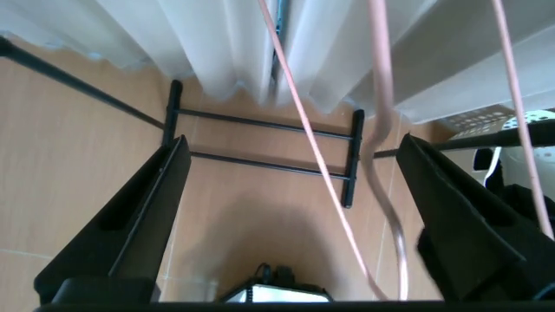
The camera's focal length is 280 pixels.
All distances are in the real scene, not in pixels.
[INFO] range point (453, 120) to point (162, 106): 119.2 centimetres
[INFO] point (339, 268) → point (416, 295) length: 33.9 centimetres
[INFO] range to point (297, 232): 115.4 centimetres
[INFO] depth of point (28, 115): 113.7 centimetres
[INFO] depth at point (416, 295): 115.6 centimetres
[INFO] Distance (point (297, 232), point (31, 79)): 125.2 centimetres
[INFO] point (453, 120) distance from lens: 115.9 centimetres
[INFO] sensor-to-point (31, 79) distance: 115.7 centimetres
